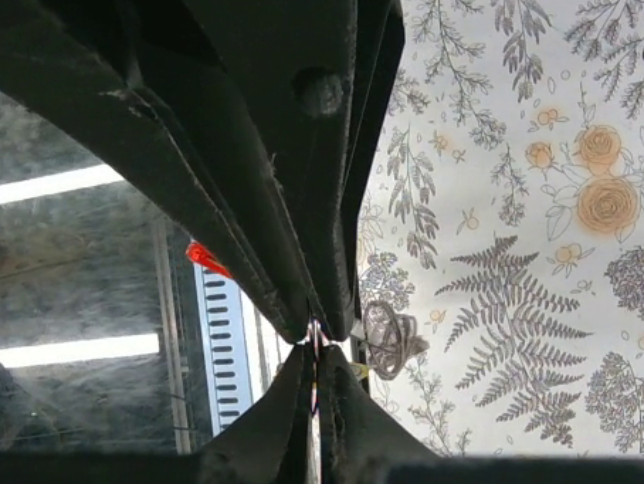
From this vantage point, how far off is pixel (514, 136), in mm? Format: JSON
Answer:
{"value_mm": 403}
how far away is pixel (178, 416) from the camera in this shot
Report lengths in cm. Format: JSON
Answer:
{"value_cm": 47.4}
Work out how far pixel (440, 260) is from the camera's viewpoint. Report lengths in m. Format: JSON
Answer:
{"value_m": 0.415}
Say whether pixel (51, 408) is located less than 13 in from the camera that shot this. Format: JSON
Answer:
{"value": false}
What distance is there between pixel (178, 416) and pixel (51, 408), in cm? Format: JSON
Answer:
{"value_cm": 13.6}
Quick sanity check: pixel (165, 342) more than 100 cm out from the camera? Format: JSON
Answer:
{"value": false}
